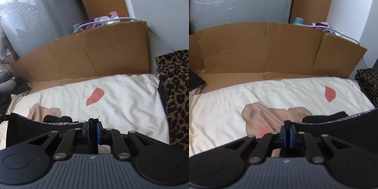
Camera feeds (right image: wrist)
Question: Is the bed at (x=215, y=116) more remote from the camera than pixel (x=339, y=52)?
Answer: nope

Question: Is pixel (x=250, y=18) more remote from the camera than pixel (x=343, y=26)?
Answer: nope

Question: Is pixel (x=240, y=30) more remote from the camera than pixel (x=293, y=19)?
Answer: nope

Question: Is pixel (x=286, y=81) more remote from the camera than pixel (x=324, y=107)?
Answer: yep

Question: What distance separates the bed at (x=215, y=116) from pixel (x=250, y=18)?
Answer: approx. 14.7 in

